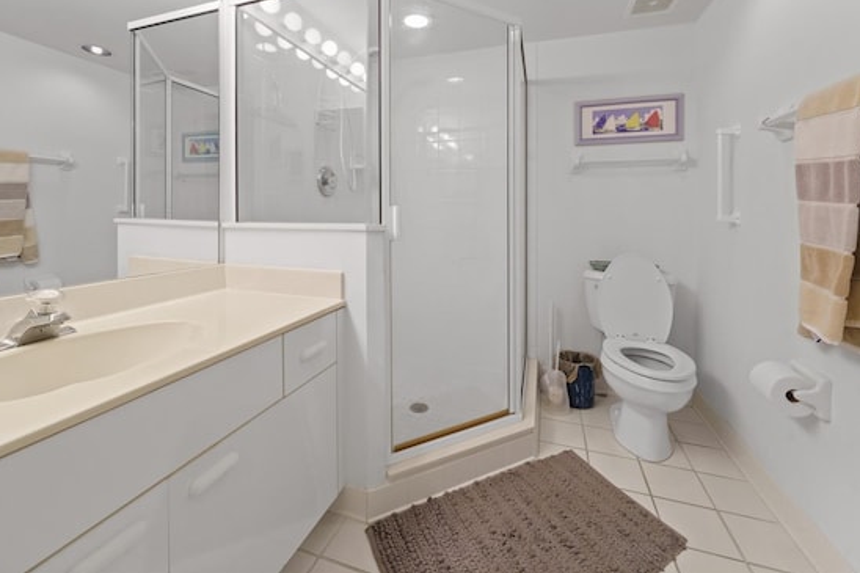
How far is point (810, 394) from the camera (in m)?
1.264
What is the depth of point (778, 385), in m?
1.314
